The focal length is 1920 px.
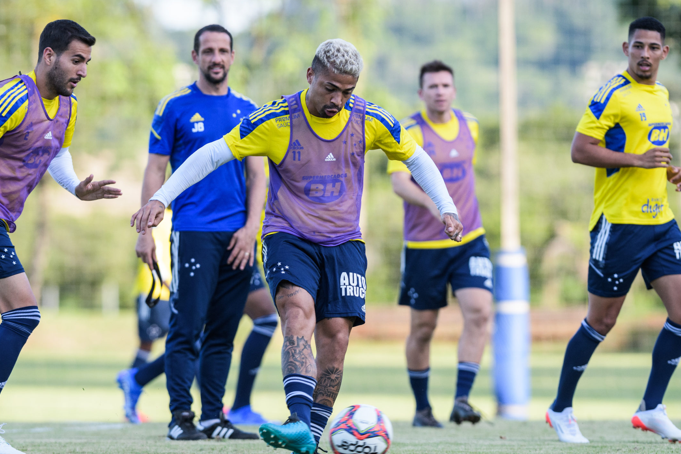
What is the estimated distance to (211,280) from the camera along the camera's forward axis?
12.4 m

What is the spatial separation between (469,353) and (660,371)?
3.74 metres

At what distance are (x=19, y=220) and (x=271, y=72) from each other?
2358 centimetres

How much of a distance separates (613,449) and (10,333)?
139 inches

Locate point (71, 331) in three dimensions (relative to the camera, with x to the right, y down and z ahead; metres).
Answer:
(-8.08, 3.15, 57.50)

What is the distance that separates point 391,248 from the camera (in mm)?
61683

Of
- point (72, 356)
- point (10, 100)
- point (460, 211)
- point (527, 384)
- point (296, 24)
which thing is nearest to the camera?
point (10, 100)

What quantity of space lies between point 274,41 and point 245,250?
4908 cm

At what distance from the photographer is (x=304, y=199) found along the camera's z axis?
9.52 meters

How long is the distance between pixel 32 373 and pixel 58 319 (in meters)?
25.3

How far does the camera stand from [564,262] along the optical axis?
75.8m

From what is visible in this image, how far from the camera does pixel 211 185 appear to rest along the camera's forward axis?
41.0 feet

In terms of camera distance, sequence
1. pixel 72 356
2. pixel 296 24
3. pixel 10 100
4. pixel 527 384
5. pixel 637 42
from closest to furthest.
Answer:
pixel 10 100 < pixel 637 42 < pixel 527 384 < pixel 72 356 < pixel 296 24

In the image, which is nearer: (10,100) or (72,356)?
(10,100)

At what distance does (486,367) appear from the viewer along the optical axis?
1678 inches

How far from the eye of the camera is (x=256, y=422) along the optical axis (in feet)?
48.1

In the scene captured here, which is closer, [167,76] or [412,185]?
[412,185]

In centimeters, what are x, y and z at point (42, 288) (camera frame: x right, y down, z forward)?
(-1162, 241, 7445)

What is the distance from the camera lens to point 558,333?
5204cm

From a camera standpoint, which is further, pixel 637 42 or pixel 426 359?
pixel 426 359

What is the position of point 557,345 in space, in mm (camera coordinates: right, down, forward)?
(5901, 3233, 52198)

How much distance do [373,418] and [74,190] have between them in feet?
8.63

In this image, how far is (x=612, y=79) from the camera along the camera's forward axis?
12.4 meters
